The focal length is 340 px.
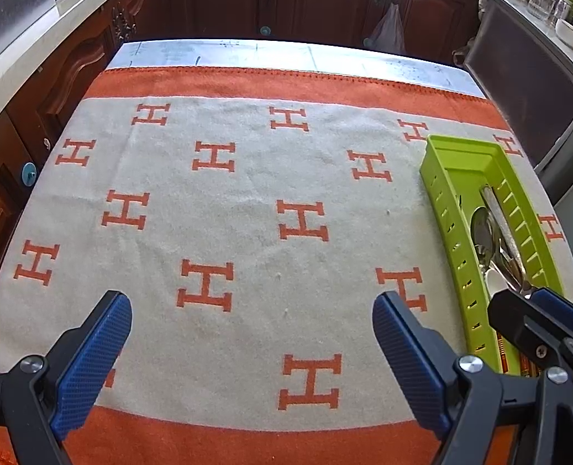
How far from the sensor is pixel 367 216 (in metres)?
0.34

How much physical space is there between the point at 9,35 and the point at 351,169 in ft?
1.70

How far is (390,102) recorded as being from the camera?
0.45 m

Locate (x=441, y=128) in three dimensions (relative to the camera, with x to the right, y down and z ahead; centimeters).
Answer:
(22.4, -14.1, 43.4)

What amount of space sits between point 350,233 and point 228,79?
0.28m

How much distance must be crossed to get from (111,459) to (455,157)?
0.46 metres

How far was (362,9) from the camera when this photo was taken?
3.071 ft

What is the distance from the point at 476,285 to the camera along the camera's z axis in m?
0.27

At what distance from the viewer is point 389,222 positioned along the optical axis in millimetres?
338

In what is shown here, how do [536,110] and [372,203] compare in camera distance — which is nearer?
[372,203]

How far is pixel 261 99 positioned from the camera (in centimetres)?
42.1

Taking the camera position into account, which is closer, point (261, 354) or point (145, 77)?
point (261, 354)

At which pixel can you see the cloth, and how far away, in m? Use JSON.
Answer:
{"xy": [240, 192], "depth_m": 0.338}

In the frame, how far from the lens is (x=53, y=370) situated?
0.07m

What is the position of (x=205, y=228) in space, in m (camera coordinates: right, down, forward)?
(-0.075, -0.003, 0.310)

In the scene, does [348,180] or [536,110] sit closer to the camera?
[348,180]

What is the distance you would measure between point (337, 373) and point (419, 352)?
0.611 feet

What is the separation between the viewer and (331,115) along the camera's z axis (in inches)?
16.42
